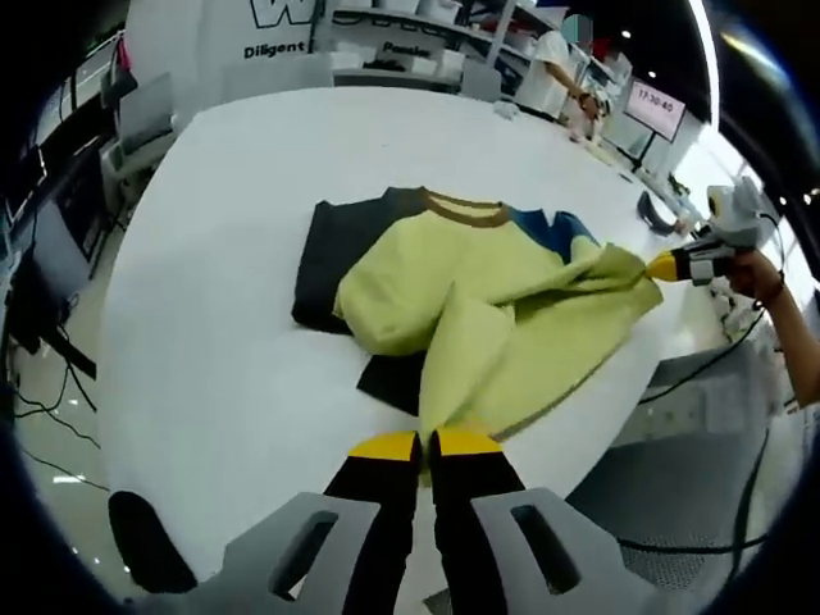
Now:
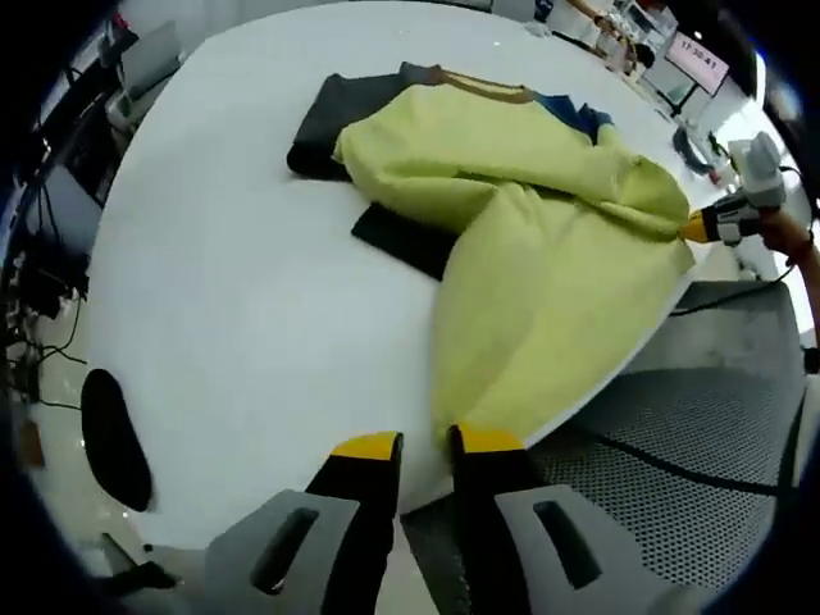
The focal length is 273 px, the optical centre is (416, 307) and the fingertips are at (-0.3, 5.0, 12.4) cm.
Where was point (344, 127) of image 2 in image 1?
[340, 279]
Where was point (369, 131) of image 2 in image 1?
[364, 282]
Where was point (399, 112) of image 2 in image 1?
[388, 254]
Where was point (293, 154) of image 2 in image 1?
[296, 309]
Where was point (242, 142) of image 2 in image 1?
[239, 274]
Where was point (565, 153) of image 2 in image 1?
[541, 275]
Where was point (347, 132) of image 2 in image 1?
[344, 286]
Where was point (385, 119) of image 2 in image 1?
[377, 265]
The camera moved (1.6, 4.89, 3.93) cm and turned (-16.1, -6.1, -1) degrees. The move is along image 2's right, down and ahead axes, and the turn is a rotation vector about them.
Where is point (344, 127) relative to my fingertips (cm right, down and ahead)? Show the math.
Match in image 1: (340, 279)
Lens distortion: too large to triangulate
Estimated depth: about 16.5 cm
Right of the camera: about -5.3 cm
Down from the camera: about -13.3 cm
Offset = (right, down, depth) - fingertips = (-5.3, -13.3, 16.5) - (-0.3, 5.0, 12.4) = (-5.0, -18.3, 4.1) cm
Between the fingers? no
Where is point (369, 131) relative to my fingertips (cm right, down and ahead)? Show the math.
Match in image 1: (364, 282)
Lens distortion: too large to triangulate
Estimated depth: about 16.4 cm
Right of the camera: about -3.3 cm
Down from the camera: about -12.6 cm
Offset = (right, down, depth) - fingertips = (-3.3, -12.6, 16.4) - (-0.3, 5.0, 12.4) = (-3.0, -17.6, 4.0) cm
Between the fingers? no
